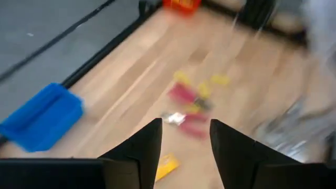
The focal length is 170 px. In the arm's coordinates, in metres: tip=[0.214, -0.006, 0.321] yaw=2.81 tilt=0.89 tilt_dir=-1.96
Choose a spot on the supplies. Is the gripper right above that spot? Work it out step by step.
Supplies: pixel (191, 97)
Going straight down, the gripper lands at: (164, 178)
Error right in the picture ≈ 0.081 m
Error up in the picture ≈ 0.227 m
Picture right, in the arm's axes = (cos(yaw), sin(yaw)) = (cos(2.81), sin(2.81)) = (-0.946, 0.326)
Picture up, in the arm's axes = (-sin(yaw), cos(yaw)) = (-0.326, -0.946)
Move = error right × picture right + error up × picture up = 0.081 × (-0.946, 0.326) + 0.227 × (-0.326, -0.946) = (-0.151, -0.188) m
Goal = tip + move = (0.214, -0.006) + (-0.151, -0.188) = (0.063, -0.194) m
Distance to move = √((-0.151)² + (-0.188)²) = 0.241 m
Lined up (within 0.02 m)? 0.241 ≥ 0.02, so no
